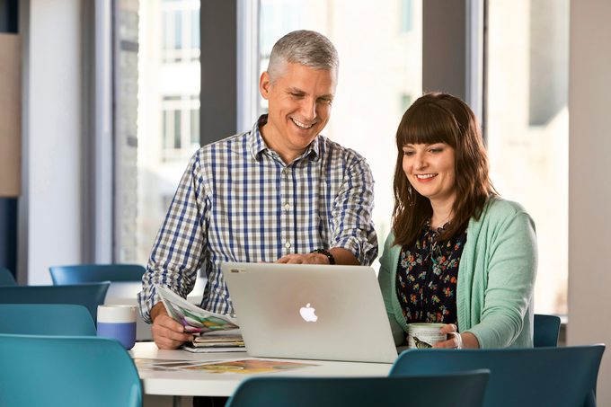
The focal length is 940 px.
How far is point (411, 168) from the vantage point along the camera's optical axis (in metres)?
2.61

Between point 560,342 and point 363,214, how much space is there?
2.14m

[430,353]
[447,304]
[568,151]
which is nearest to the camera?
[430,353]

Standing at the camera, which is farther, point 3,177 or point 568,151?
point 3,177

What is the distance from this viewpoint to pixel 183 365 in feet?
7.02

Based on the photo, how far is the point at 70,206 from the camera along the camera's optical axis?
644 cm

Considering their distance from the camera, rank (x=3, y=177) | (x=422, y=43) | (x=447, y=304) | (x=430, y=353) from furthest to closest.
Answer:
(x=3, y=177) → (x=422, y=43) → (x=447, y=304) → (x=430, y=353)

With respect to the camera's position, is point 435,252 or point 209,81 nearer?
point 435,252

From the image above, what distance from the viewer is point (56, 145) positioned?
20.8 ft

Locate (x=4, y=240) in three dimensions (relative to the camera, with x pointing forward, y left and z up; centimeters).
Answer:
(617, 198, -24)

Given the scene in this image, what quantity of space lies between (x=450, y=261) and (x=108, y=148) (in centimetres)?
436

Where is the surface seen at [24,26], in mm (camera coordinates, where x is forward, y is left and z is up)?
(6117, 1830, 1154)

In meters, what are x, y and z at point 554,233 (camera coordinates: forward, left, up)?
(4.66, -1.24, -0.15)

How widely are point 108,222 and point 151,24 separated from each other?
4.60 ft

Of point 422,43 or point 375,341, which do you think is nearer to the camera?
point 375,341

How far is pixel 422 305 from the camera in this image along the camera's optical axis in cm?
260

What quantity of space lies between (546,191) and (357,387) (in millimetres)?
3470

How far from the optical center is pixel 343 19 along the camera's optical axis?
5410mm

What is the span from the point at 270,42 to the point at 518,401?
166 inches

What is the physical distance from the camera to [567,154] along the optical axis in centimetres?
463

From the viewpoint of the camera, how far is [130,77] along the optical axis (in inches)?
252

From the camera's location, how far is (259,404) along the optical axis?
1417mm

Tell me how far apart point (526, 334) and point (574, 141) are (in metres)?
1.86
